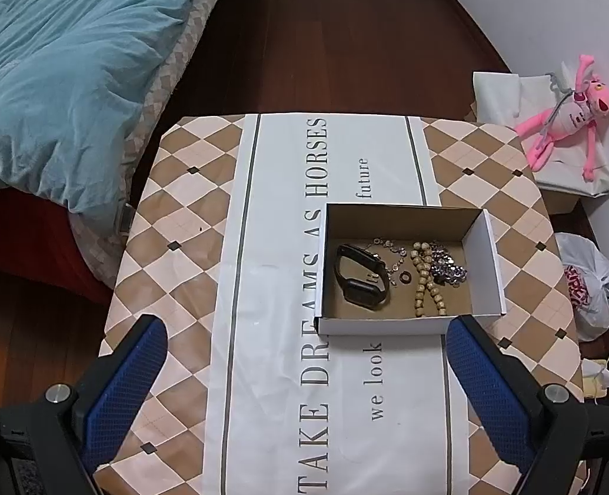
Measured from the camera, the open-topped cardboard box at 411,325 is thirty-two centimetres away.
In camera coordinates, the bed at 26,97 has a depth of thirty-six centimetres.
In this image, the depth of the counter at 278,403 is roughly thirty-four centimetres.
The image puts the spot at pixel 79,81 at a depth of thirty-nine centimetres.
